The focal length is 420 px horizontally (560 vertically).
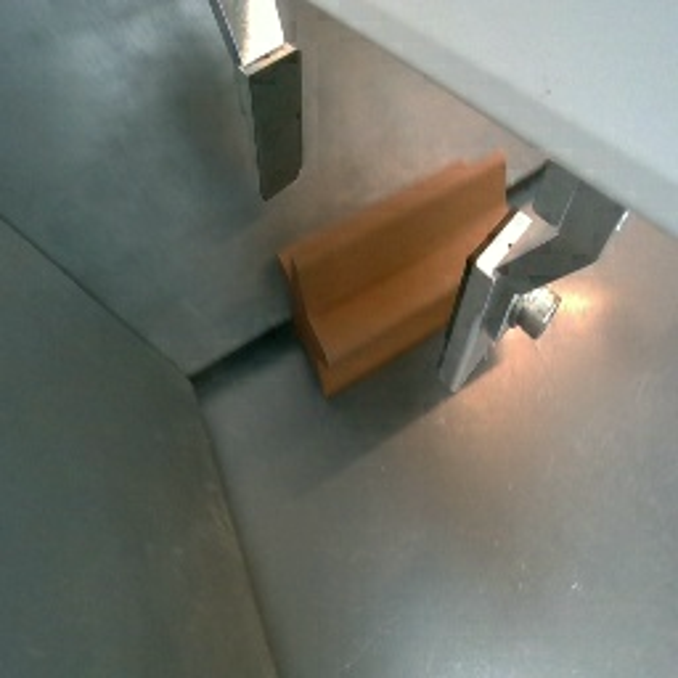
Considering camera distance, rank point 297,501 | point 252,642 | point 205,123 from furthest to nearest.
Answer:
point 205,123
point 297,501
point 252,642

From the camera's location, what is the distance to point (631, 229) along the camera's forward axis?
0.744 feet

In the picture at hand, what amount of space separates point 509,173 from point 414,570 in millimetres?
173

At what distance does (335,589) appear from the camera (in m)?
0.148

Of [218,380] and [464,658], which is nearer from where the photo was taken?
[464,658]

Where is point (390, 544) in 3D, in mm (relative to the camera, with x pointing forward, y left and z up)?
(155, -22, -57)

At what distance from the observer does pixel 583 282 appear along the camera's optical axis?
21.1cm

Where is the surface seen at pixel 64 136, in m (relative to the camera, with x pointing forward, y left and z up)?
(0.170, 0.110, 0.064)

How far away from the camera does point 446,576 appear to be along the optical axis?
0.486 ft

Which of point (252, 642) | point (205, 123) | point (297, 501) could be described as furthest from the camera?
point (205, 123)

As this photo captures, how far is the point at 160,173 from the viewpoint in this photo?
0.181 meters

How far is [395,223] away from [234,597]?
0.390 ft

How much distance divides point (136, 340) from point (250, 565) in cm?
8.5

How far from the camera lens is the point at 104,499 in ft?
0.405

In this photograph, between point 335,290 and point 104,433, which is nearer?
point 104,433

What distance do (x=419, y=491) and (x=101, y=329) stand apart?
13.5 cm

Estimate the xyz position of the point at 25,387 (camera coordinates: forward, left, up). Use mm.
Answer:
(126, 94, -11)

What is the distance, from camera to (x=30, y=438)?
0.118 meters

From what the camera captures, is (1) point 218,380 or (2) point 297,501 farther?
(1) point 218,380

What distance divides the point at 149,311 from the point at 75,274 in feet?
0.103

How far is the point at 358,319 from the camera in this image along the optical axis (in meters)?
0.164

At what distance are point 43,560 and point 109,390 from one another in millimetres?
55

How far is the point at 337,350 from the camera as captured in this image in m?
0.158
